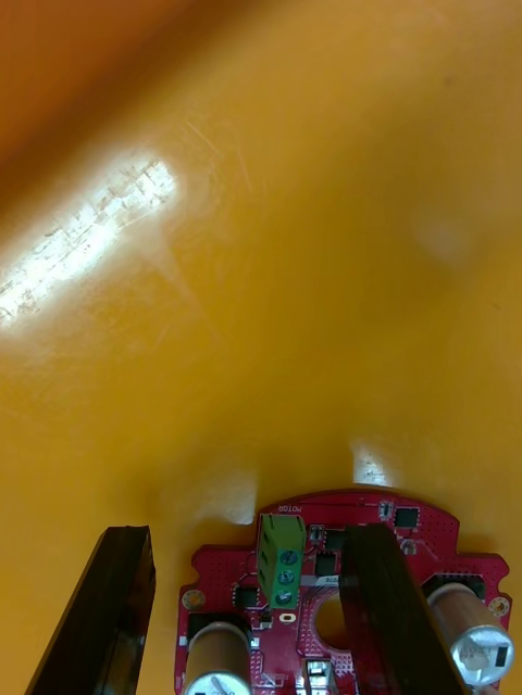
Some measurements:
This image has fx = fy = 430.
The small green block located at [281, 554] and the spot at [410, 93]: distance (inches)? 4.0
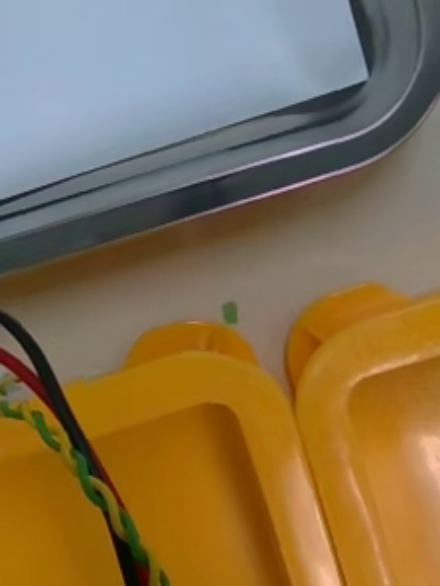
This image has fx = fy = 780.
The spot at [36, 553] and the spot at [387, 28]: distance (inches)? 9.0
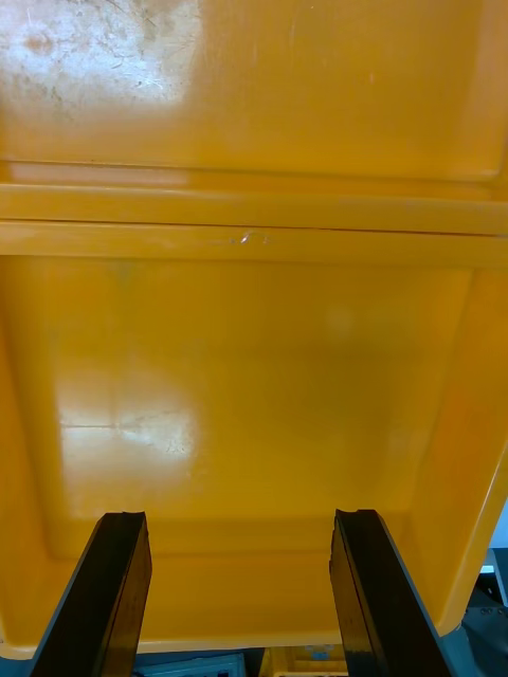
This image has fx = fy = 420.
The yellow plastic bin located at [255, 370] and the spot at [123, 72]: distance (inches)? 7.4
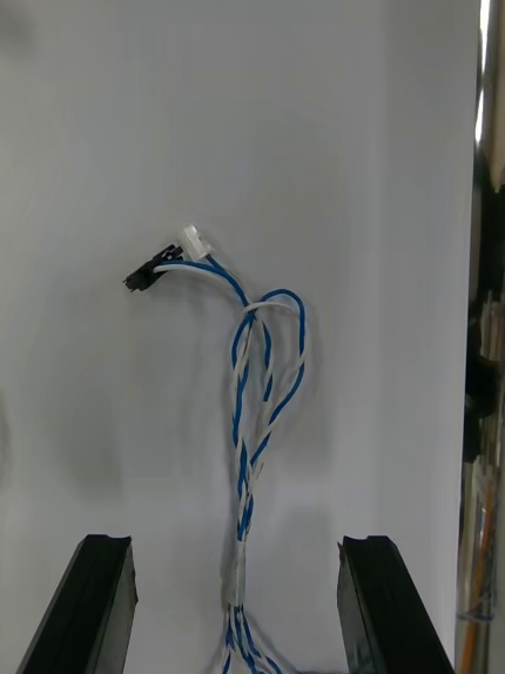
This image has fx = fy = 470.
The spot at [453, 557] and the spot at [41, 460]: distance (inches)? 4.6
